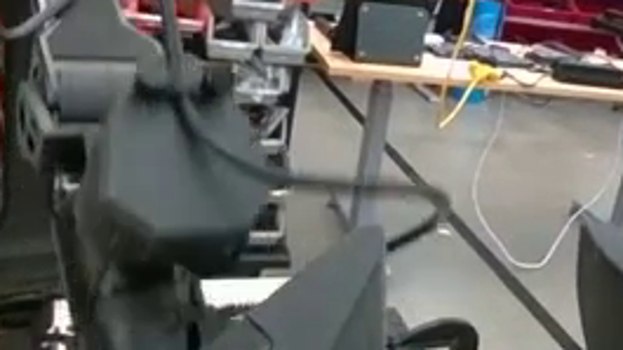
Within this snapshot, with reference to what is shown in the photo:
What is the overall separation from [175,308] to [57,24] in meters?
0.173

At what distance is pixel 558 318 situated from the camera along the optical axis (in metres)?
2.663

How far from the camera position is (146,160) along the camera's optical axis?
291 millimetres

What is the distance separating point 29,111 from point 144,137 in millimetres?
114

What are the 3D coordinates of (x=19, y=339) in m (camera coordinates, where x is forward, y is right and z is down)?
(0.704, -0.251, 0.143)

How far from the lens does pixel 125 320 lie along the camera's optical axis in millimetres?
333

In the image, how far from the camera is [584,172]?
409.4 centimetres

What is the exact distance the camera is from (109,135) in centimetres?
29.1

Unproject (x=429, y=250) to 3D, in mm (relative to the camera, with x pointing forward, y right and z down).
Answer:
(3041, 484, 302)

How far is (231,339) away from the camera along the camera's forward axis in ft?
0.234

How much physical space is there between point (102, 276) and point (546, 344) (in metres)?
2.404

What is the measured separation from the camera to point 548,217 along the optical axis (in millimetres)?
3491

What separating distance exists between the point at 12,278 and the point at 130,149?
414 mm

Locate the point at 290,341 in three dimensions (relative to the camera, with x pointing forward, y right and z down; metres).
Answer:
(0.071, -0.002, 0.015)

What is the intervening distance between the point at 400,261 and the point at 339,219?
366 millimetres

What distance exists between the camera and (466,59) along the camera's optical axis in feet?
8.541

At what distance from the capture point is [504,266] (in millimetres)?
2978

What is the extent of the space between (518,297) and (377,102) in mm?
897
